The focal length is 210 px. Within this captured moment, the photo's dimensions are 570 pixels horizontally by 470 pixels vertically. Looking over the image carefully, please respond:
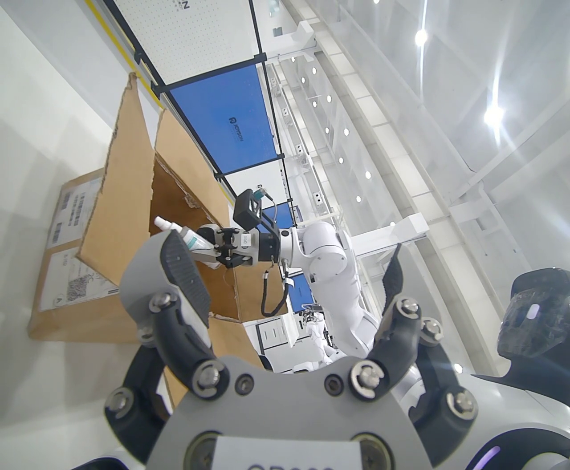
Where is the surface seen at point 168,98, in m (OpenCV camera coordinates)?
(-1.286, -1.444, 2.156)

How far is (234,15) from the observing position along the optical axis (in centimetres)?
169.4

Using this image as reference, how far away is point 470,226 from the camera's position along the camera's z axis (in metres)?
4.26

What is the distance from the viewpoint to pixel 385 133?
497.6 cm

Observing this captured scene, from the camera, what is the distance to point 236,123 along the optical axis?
264.5cm

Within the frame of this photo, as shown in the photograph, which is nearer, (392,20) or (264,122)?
(264,122)

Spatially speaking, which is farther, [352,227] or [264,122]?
[352,227]

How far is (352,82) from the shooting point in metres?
5.34

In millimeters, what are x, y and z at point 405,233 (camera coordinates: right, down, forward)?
(2621, -37, 4833)

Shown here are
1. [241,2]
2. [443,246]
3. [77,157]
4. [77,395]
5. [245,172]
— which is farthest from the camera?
[443,246]

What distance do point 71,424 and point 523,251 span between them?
17.797 ft

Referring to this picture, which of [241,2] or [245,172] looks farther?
[245,172]

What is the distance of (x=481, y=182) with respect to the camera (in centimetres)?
379.2

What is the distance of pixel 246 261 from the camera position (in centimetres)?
38.8

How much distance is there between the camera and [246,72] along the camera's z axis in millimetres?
2152

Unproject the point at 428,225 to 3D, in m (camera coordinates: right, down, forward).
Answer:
(3.005, -0.210, 4.597)

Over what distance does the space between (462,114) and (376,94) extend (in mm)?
2212

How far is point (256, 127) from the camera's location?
9.102 ft

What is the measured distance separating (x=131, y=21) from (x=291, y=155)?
527.1 centimetres

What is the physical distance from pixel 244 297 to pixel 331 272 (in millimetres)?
248

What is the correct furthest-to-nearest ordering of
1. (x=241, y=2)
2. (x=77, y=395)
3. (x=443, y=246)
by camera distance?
(x=443, y=246)
(x=241, y=2)
(x=77, y=395)

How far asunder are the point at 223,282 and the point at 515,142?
4.55 m

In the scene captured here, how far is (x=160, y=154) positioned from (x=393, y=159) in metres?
5.39
